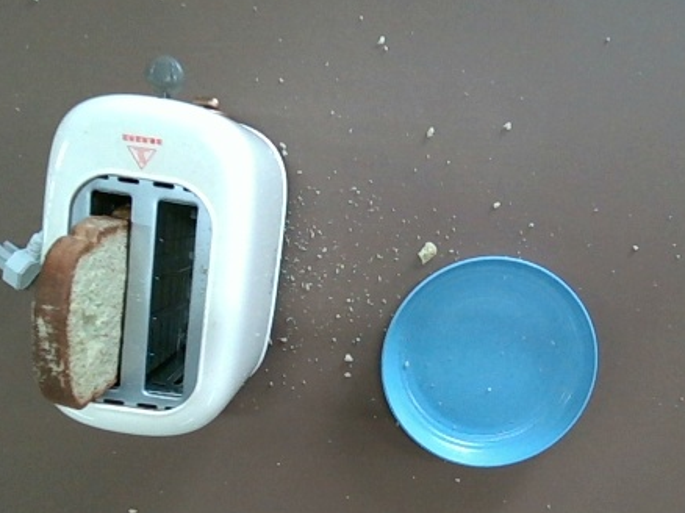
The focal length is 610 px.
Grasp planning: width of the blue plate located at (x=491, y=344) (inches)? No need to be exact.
8
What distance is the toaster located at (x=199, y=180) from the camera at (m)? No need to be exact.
0.37
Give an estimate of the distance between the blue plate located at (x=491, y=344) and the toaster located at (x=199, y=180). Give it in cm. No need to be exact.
31
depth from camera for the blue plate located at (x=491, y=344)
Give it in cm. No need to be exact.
57
